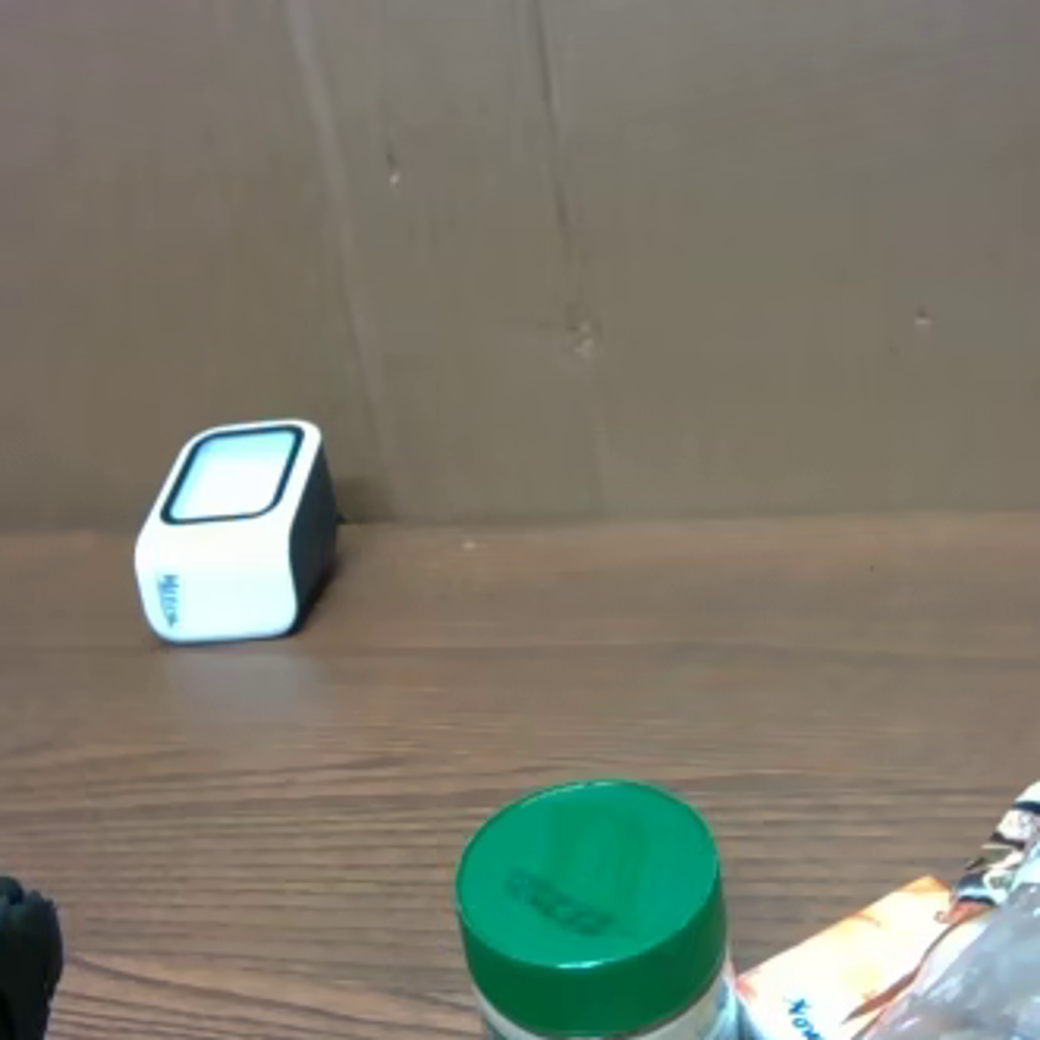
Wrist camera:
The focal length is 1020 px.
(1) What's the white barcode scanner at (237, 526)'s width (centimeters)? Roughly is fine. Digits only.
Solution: 11
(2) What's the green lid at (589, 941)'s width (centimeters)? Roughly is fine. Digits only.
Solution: 6
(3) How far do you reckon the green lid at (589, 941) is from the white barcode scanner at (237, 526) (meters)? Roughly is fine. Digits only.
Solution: 0.39
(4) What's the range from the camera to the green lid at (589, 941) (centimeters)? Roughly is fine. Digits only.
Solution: 23
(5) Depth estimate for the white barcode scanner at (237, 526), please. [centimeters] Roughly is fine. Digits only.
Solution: 56
